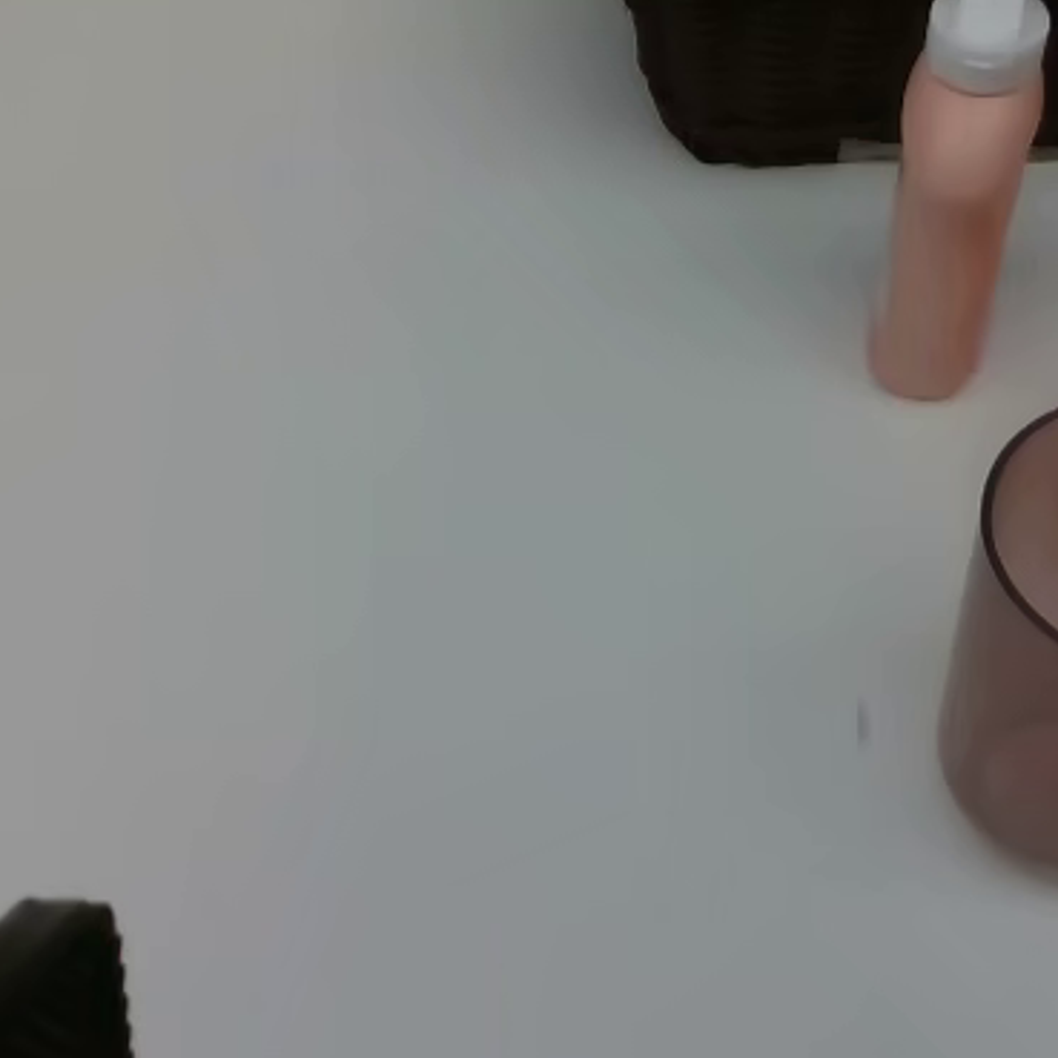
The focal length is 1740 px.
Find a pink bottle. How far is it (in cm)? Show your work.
Location: (976, 87)
Edge pixels: (903, 163), (1019, 186)
Apparent size = √((1019 - 903)² + (186 - 163)²) = 118 px
Physical size ≈ 2.9 cm
Depth = focal length × physical size / apparent size = 1740 × 2.9 / 118 = 42.8 cm
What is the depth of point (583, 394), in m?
0.49
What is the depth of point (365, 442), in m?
0.48
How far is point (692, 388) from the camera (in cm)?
48.9
